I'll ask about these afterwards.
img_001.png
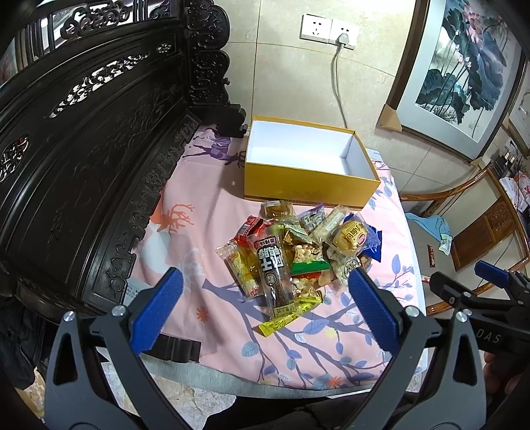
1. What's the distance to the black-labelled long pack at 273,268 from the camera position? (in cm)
about 34.7 centimeters
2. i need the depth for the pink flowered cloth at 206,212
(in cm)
about 48.1 centimeters
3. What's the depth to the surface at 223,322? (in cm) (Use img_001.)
about 32.0 centimeters
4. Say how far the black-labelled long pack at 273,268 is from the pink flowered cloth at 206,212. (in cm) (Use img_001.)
about 22.9 centimeters
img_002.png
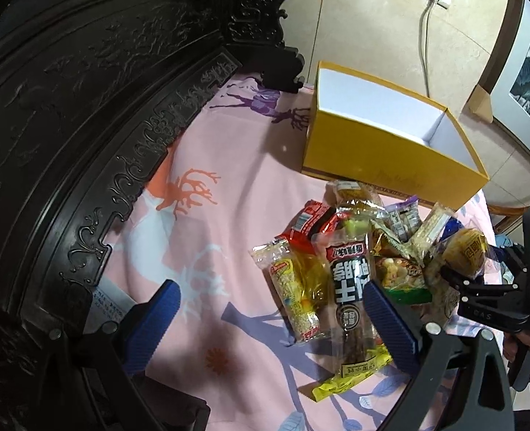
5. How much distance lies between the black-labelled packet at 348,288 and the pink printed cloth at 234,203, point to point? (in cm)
about 19.3 centimeters
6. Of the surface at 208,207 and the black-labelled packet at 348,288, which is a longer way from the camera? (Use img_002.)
the surface at 208,207
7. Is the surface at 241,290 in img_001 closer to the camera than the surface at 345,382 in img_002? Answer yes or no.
no
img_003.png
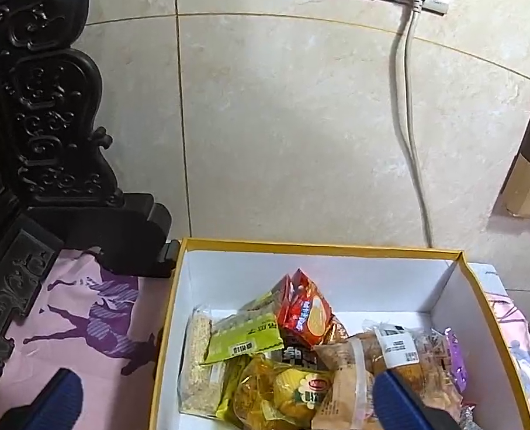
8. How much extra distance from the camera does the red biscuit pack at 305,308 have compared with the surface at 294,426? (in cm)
about 7.4 centimeters
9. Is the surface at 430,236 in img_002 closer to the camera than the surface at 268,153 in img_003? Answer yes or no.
yes
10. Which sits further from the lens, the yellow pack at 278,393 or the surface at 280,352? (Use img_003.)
the surface at 280,352
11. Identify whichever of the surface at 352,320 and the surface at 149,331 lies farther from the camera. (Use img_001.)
the surface at 352,320
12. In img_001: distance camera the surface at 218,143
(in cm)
about 64.9 centimeters
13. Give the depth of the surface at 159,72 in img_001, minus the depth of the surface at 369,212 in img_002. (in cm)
8.3 centimeters
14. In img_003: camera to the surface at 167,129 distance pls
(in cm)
about 43.6 centimeters
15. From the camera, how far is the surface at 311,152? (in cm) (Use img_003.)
about 45.7 centimeters
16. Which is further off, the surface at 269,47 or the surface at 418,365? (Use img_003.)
the surface at 269,47
